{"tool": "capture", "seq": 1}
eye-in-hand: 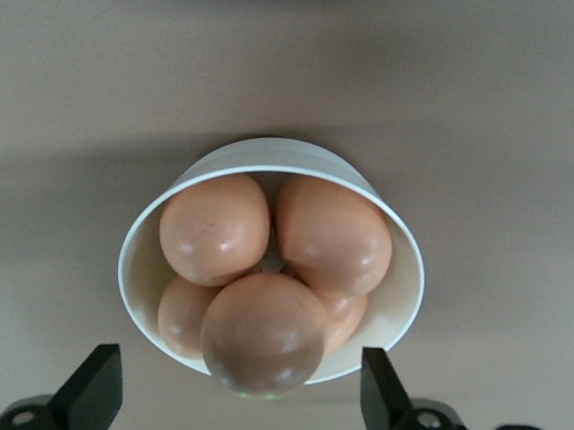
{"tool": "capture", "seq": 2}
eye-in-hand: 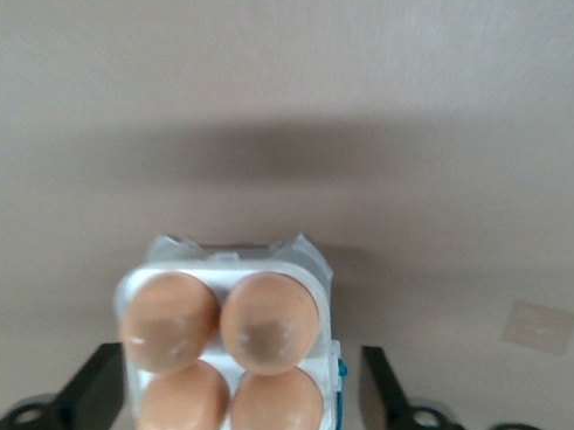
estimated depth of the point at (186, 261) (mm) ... 210
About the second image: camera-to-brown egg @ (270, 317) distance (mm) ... 186
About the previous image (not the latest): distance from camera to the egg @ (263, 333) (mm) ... 149
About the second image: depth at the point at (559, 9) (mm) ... 182
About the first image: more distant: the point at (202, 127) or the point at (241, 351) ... point at (202, 127)
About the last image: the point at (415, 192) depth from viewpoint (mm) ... 212
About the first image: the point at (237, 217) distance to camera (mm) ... 160
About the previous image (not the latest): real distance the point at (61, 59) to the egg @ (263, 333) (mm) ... 129
